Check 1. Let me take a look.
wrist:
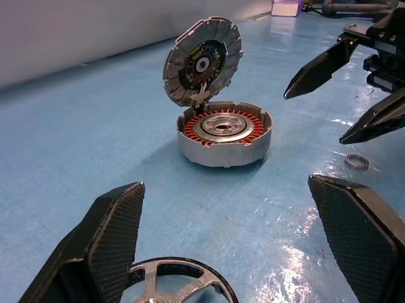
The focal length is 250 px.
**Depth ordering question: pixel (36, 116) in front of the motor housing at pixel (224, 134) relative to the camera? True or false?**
False.

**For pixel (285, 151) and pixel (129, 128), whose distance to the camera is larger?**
pixel (129, 128)

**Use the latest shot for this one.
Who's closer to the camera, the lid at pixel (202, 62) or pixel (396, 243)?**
pixel (396, 243)

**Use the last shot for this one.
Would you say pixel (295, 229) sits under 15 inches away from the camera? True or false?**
True.

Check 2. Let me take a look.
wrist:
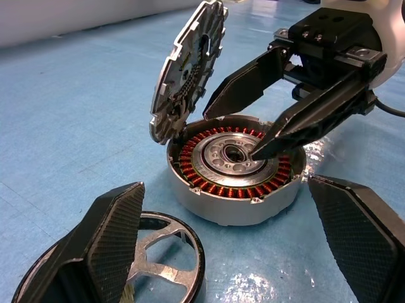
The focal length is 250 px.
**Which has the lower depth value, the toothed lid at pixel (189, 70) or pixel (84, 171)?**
toothed lid at pixel (189, 70)

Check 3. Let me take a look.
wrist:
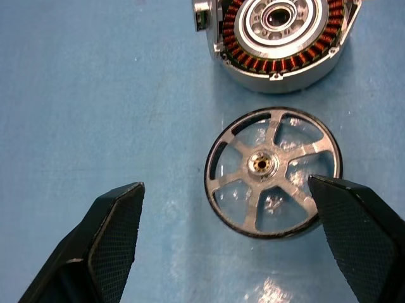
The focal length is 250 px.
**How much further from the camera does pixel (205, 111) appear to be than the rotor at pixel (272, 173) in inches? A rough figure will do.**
2

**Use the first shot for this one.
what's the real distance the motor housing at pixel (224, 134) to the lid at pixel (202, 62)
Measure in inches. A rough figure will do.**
3

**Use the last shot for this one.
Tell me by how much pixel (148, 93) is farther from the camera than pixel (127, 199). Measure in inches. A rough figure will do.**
5

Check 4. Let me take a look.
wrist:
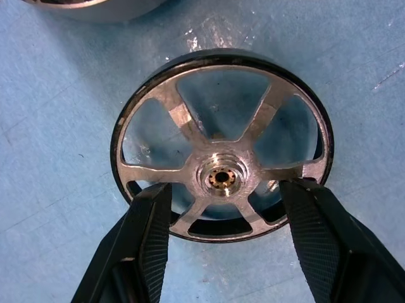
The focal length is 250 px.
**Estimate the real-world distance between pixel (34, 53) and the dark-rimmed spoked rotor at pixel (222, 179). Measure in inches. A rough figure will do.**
4

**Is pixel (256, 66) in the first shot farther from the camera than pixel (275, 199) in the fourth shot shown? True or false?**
True.

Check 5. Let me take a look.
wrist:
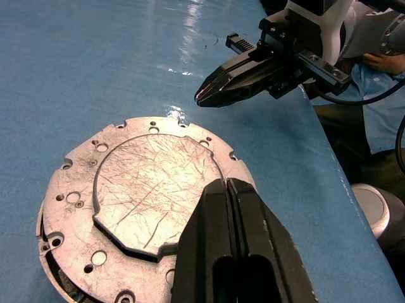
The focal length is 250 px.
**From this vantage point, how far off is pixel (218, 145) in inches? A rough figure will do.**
5

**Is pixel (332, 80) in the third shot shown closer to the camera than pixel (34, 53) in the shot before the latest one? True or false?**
False.

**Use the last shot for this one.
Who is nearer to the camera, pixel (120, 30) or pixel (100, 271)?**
pixel (100, 271)

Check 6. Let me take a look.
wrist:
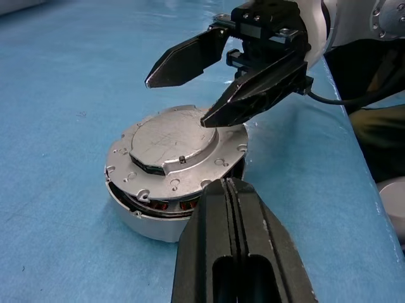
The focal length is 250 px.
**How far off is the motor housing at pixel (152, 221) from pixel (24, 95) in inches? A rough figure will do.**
10

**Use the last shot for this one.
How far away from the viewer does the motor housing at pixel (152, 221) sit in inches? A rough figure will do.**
5

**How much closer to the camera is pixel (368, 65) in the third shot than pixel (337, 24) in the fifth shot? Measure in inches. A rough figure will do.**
1

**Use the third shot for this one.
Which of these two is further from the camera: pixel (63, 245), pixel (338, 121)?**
pixel (338, 121)

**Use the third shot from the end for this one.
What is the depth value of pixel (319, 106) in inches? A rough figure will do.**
4

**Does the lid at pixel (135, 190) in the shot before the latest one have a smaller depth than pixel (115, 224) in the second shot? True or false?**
False.

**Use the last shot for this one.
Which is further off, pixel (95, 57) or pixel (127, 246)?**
pixel (95, 57)

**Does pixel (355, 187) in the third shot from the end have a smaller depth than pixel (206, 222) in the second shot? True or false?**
True.

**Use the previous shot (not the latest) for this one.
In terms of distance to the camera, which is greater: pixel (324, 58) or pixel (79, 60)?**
pixel (79, 60)

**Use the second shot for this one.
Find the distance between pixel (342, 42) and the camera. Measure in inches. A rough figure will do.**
5

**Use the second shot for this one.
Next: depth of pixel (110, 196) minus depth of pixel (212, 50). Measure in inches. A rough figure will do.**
-3

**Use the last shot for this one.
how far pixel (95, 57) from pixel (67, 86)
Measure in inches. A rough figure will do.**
3

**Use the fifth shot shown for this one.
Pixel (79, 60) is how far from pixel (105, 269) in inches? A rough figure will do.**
10

